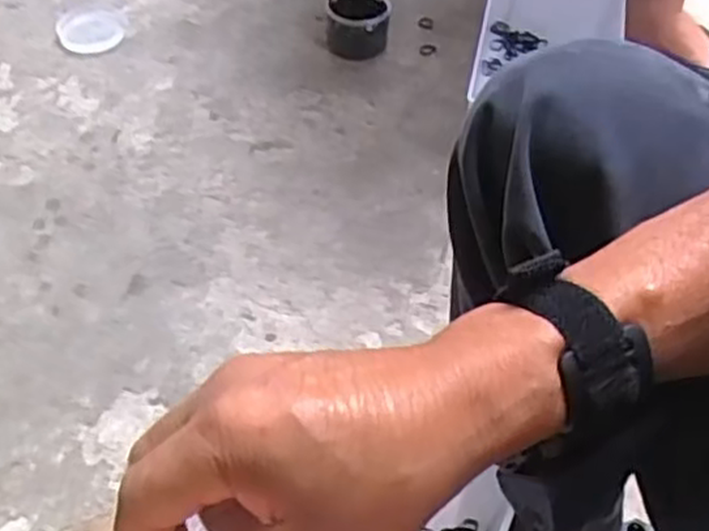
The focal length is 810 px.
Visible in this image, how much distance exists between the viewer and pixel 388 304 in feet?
2.770

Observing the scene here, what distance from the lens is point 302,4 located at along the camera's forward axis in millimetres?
1146

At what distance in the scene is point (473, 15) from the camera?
3.715 ft

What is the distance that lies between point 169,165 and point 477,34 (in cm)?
46.2

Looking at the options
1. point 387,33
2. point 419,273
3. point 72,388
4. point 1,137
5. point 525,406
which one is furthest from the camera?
point 387,33

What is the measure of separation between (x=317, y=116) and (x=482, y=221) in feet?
2.124

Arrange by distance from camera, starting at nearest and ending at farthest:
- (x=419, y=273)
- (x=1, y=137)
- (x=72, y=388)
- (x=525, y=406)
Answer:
(x=525, y=406) < (x=72, y=388) < (x=419, y=273) < (x=1, y=137)

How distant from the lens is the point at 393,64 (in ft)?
3.516

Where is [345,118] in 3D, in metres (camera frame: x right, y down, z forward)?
(-0.011, -0.183, 1.004)

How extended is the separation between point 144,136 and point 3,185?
0.534 feet

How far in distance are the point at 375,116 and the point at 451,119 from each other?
0.095 meters

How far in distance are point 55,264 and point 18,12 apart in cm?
43.9

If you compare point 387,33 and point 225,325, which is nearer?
point 225,325

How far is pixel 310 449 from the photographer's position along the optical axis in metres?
0.260

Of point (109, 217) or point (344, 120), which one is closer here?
point (109, 217)

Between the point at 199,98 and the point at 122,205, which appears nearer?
the point at 122,205

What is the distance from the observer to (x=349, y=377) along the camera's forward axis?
279 mm

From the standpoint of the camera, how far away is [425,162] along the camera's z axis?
95.6 centimetres

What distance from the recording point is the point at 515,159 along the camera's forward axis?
0.354 metres

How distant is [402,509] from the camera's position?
0.875 ft

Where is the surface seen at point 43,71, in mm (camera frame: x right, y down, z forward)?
(-390, -245, 1044)

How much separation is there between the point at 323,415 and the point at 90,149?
77.9 centimetres

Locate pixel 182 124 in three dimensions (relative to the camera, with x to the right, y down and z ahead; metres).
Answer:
(-0.206, -0.170, 0.987)
